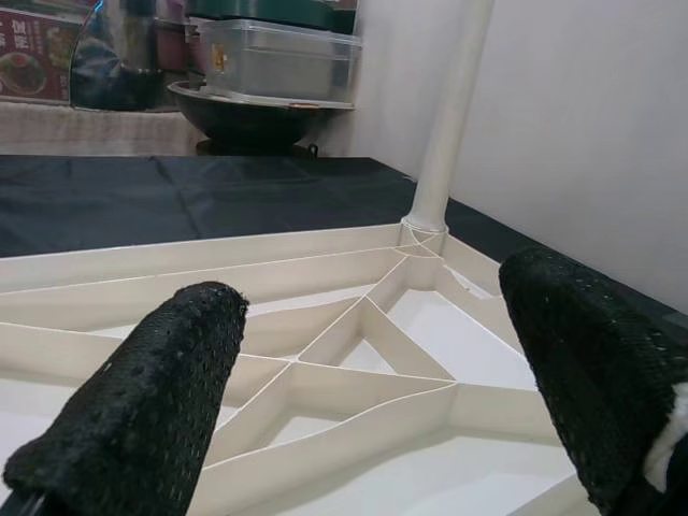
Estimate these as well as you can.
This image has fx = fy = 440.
Range to the surface at <435, 424> in centimetres? Round it. Use a full sentence.
The surface at <435, 424> appears at a camera distance of 25 centimetres.
Which has the lower depth value, the surface at <172, 429> or the surface at <321, 356>? Use a full sentence.
In this photo, of the surface at <172, 429> and the surface at <321, 356>, the one closer to the camera is the surface at <172, 429>.
Let me know how far beyond the surface at <350, 479> the surface at <214, 72> sits along the viewing direction. Use centimetres. Round it. Use a full sentence.
Depth-wise, the surface at <214, 72> exceeds the surface at <350, 479> by 73 centimetres.
Which of these two is further from the camera: the surface at <436, 118>, the surface at <325, 401>? Use a full sentence.
Checking the surface at <436, 118> against the surface at <325, 401>, the farther from the camera turns out to be the surface at <436, 118>.
Kindly provide the distance between the surface at <435, 424> and the surface at <325, 401>. Use centimetres. Round it. Use a full sentence.
The distance of the surface at <435, 424> from the surface at <325, 401> is about 7 centimetres.
